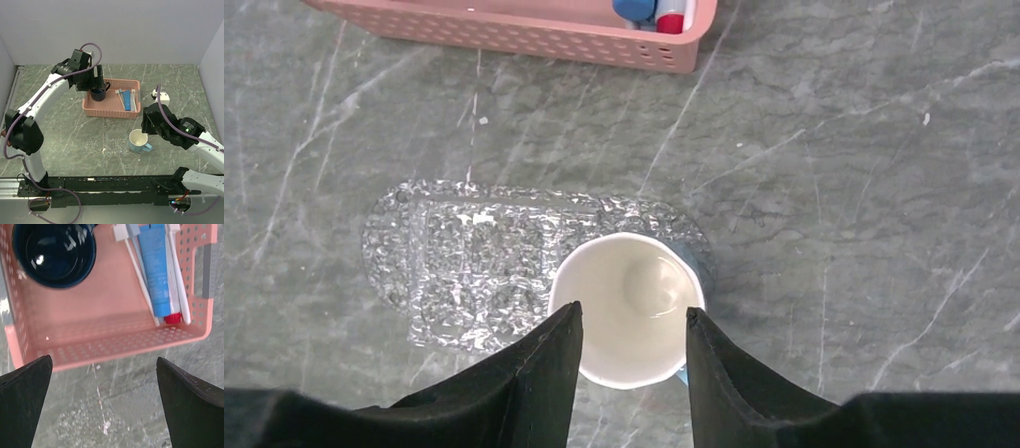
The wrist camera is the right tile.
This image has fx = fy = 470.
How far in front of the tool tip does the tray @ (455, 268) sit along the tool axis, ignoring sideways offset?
Close to 15.4 centimetres.
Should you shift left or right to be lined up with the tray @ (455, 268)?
left
